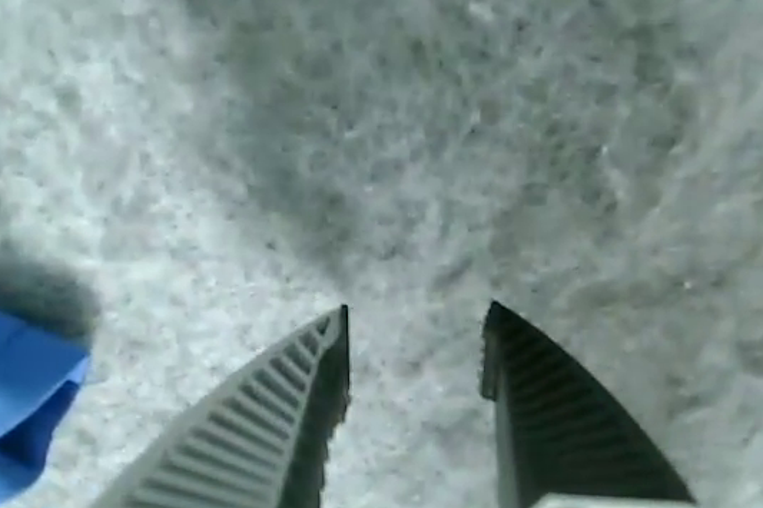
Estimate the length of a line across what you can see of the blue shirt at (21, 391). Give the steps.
True size ≈ 3.1 cm
Edge pixels: (21, 318), (21, 491)
Size in the image = 491 − 318 = 173 px
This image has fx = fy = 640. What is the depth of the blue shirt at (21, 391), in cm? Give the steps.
Distance from the camera = focal length × true size ÷ size in the image = 640 × 3.1 ÷ 173 = 11.5 cm
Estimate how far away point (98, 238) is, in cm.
11.4
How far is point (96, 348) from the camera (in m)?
0.130
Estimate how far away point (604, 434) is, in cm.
9.1
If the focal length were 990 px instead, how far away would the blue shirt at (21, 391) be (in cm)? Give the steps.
Distance from the camera = focal length × true size ÷ size in the image = 990 × 3.1 ÷ 173 = 17.7 cm
